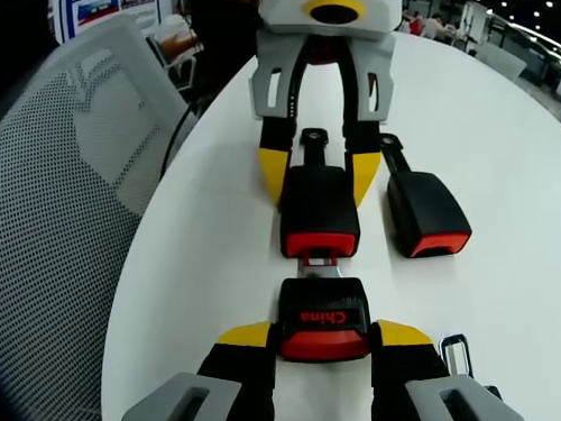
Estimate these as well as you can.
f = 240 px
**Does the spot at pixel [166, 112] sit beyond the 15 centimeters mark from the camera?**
yes

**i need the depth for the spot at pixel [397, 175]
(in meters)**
0.174 meters

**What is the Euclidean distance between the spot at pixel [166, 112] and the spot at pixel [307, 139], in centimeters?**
18.9 centimeters

